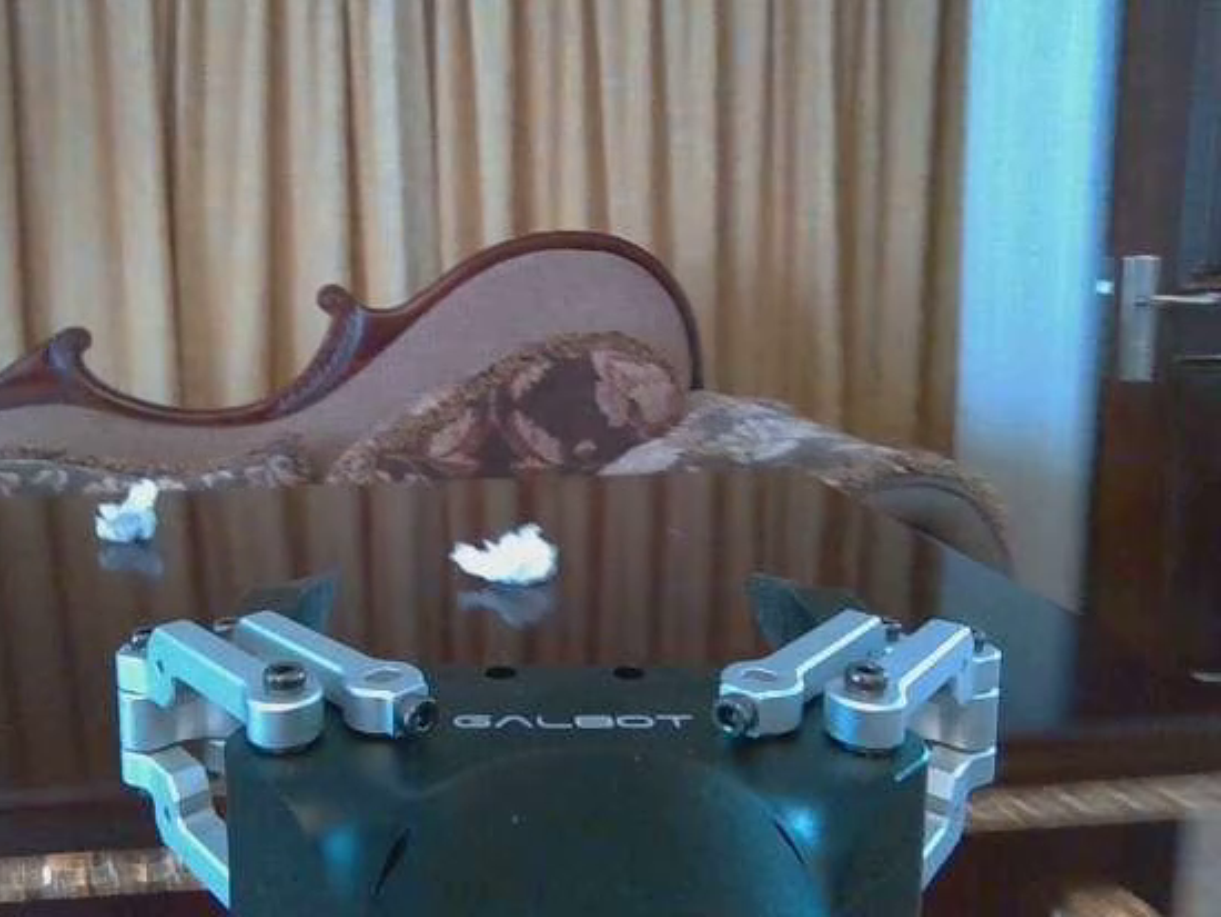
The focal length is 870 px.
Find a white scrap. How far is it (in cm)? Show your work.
Position in the image: (522, 556)
Endpoints: (451, 553), (556, 553)
Apparent span = 556 − 451 = 105 px
True span ≈ 6.1 cm
Depth = focal length × true span ÷ apparent span = 870 × 6.1 ÷ 105 = 50.5 cm
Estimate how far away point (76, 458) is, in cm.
167.6
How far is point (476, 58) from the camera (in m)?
2.366
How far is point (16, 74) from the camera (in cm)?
225.4
